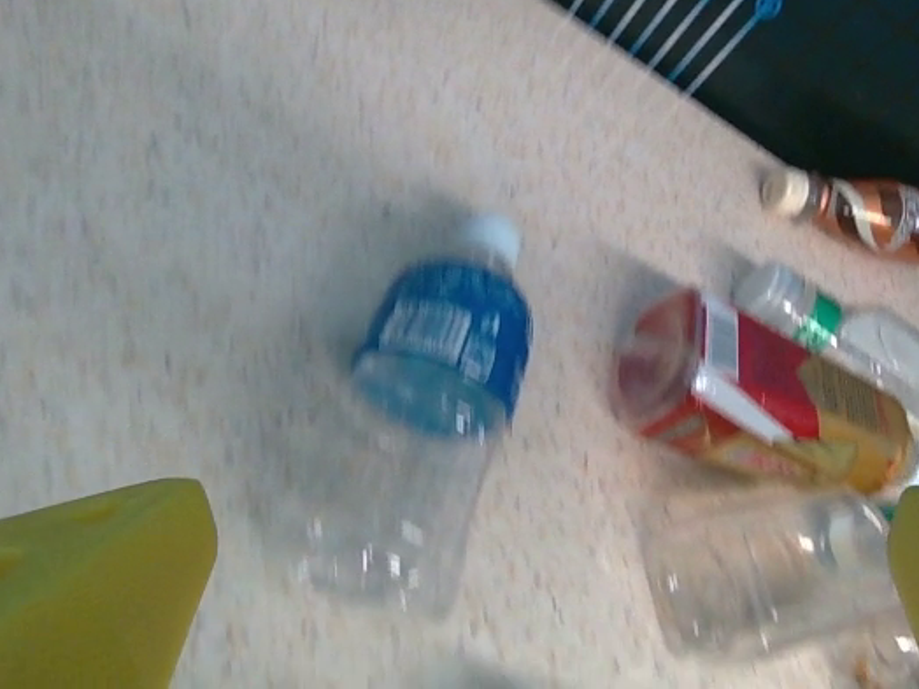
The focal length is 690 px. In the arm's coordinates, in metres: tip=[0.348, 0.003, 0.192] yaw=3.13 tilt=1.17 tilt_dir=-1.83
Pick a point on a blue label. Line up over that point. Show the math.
Blue label: at (451, 325)
Spot straight below the gripper: (273, 652)
Offset right in the image ≈ 0.026 m
Offset up in the image ≈ 0.099 m
Image right, in the arm's axes = (cos(yaw), sin(yaw)) = (cos(3.13), sin(3.13)) = (-1.000, 0.012)
Image up, in the arm's axes = (-sin(yaw), cos(yaw)) = (-0.012, -1.000)
Move = offset right × image right + offset up × image up = 0.026 × (-1.000, 0.012) + 0.099 × (-0.012, -1.000) = (-0.027, -0.099) m
New position = tip + move = (0.348, 0.003) + (-0.027, -0.099) = (0.321, -0.096) m
Distance to move = √((-0.027)² + (-0.099)²) = 0.103 m
Lined up before the move (within 0.02 m)? 0.103 ≥ 0.02, so no
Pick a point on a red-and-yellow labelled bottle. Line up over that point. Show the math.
Red-and-yellow labelled bottle: at (769, 400)
Spot straight below the gripper: (273, 652)
Offset right in the image ≈ 0.176 m
Offset up in the image ≈ 0.104 m
Image right, in the arm's axes = (cos(yaw), sin(yaw)) = (cos(3.13), sin(3.13)) = (-1.000, 0.012)
Image up, in the arm's axes = (-sin(yaw), cos(yaw)) = (-0.012, -1.000)
Move = offset right × image right + offset up × image up = 0.176 × (-1.000, 0.012) + 0.104 × (-0.012, -1.000) = (-0.177, -0.102) m
New position = tip + move = (0.348, 0.003) + (-0.177, -0.102) = (0.171, -0.099) m
Distance to move = √((-0.177)² + (-0.102)²) = 0.204 m
Lined up before the move (within 0.02 m)? 0.204 ≥ 0.02, so no
